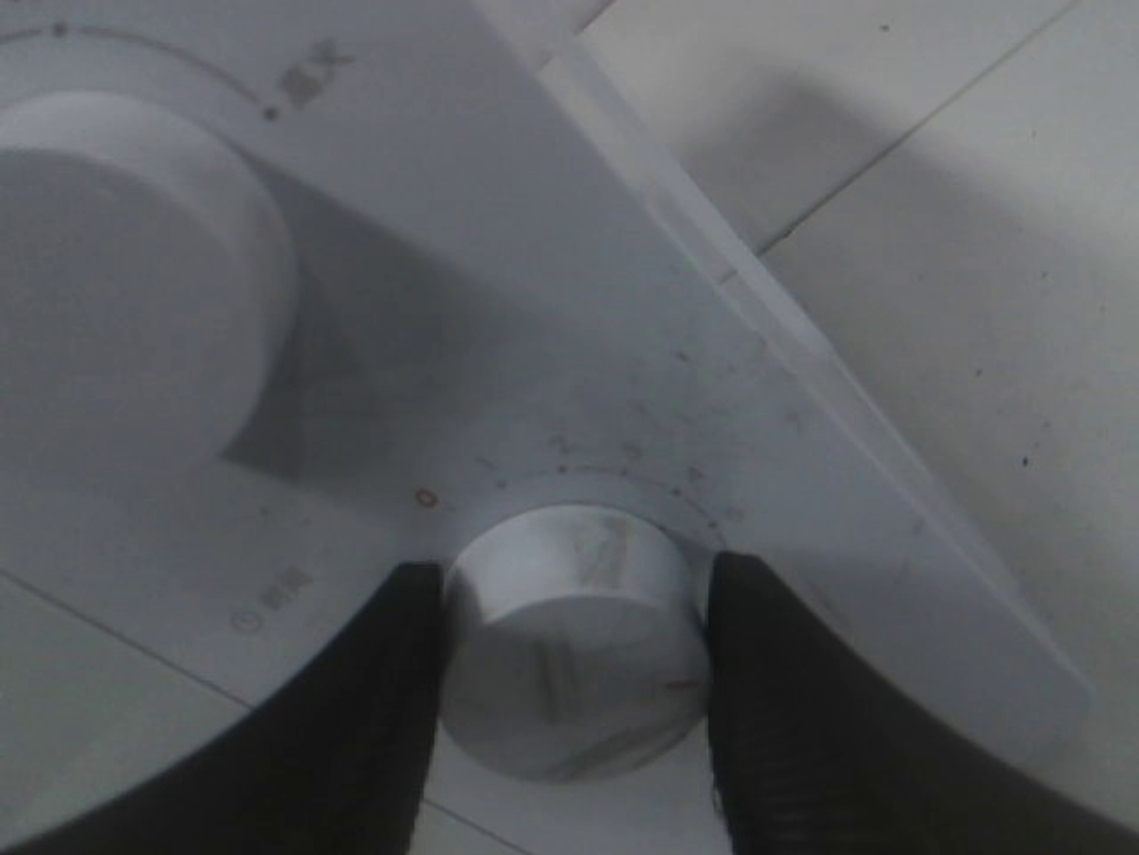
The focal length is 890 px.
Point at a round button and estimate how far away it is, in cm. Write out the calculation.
Pixel: (148, 262)
Edges: (148, 104), (148, 480)
Apparent span = 480 - 104 = 376 px
Actual span ≈ 3.8 cm
Depth = focal length · actual span / apparent span = 890 · 3.8 / 376 = 9.0 cm
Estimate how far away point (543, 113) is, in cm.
9.6
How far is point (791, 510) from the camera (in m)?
0.126
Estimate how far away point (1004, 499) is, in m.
0.224
